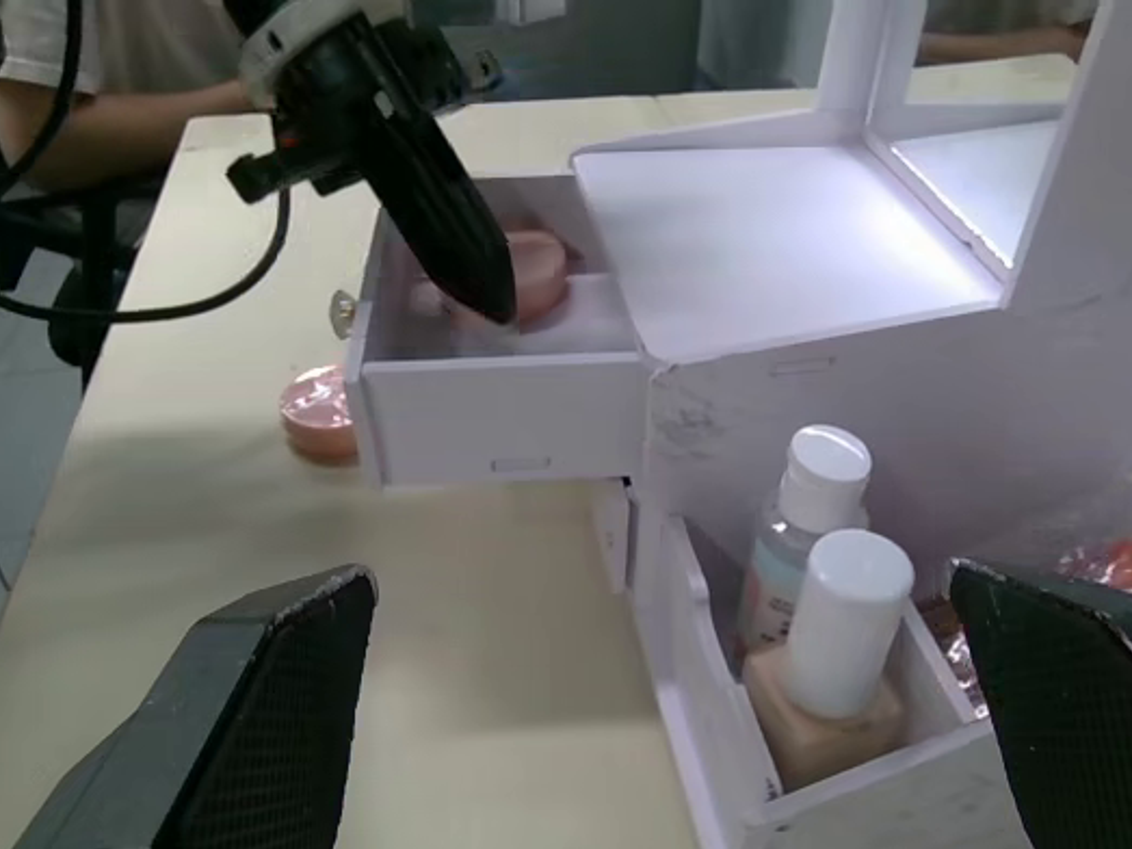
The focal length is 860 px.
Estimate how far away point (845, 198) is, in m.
0.32
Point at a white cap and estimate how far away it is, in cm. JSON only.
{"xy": [860, 575], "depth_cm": 19.4}
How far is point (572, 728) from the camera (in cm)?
28.3
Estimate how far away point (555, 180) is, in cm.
35.9
